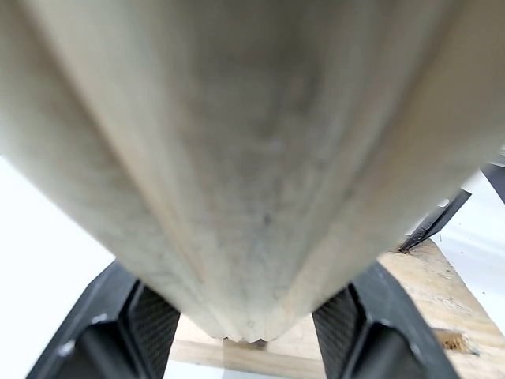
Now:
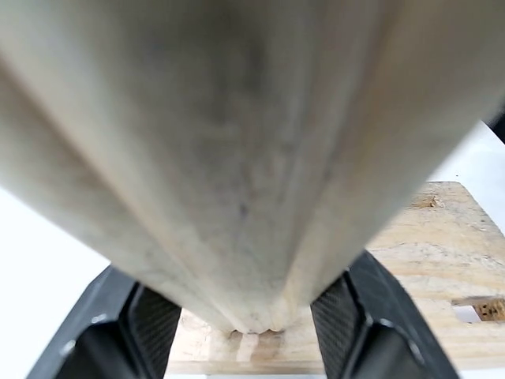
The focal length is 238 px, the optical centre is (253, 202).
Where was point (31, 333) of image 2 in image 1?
[42, 307]
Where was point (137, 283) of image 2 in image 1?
on the gripper
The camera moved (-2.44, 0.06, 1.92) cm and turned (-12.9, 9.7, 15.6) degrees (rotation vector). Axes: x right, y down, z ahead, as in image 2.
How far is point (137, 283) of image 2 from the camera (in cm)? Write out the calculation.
Match in image 1: it moves with the camera, so can't triangulate
Depth by eye ≈ 6.3 cm
